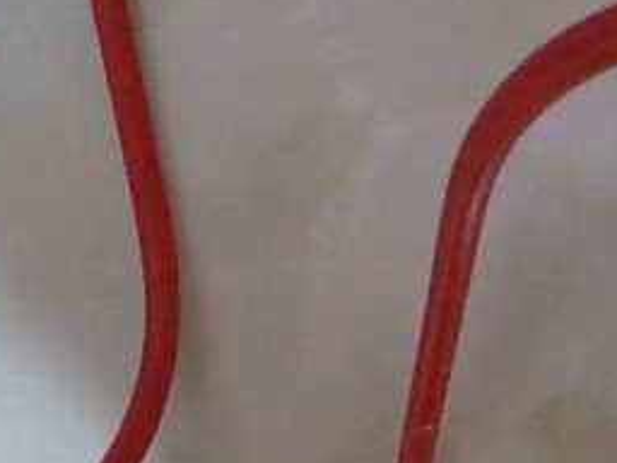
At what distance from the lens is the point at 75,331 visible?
9.4 cm

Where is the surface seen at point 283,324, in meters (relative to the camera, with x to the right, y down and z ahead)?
(-0.002, 0.009, 0.091)

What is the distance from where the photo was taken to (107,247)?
0.093 meters

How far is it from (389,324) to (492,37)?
28 millimetres

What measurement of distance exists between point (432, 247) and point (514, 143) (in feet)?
0.040

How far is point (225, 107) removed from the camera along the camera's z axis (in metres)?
0.091

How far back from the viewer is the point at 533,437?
88 millimetres

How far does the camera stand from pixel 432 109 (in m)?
0.088

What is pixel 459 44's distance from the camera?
8.7cm

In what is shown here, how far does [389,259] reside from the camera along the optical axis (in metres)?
0.089

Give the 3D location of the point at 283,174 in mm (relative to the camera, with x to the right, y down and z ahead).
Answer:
(-2, -5, 90)

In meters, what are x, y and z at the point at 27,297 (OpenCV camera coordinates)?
(-0.027, 0.007, 0.095)

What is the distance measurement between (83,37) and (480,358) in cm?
4.8

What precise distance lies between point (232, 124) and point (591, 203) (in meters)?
0.034

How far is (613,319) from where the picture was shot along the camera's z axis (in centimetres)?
8.6

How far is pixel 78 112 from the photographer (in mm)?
93

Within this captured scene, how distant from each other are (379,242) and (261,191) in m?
0.012
